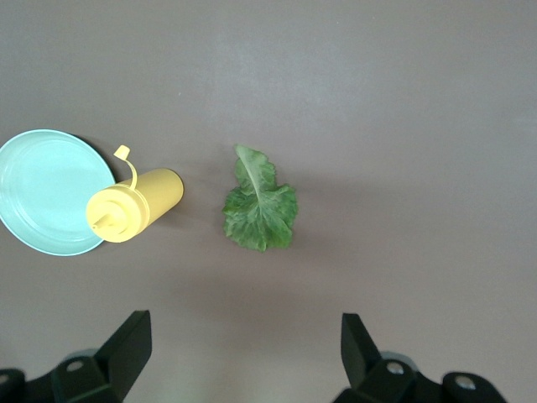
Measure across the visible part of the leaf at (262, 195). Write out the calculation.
Actual span: about 14.2 cm
Edges: (252, 248), (269, 162)
Span in pixels = sqrt((269 - 252)^2 + (248 - 162)^2) = 88 px
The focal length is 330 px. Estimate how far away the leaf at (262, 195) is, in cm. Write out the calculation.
Distance = focal length * actual span / span in pixels = 330 * 14.2 / 88 = 53.2 cm
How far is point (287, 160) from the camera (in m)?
0.50
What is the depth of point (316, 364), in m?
0.58
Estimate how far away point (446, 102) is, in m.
0.47
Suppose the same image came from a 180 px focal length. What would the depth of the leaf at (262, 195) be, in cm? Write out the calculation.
Distance = focal length * actual span / span in pixels = 180 * 14.2 / 88 = 29.0 cm
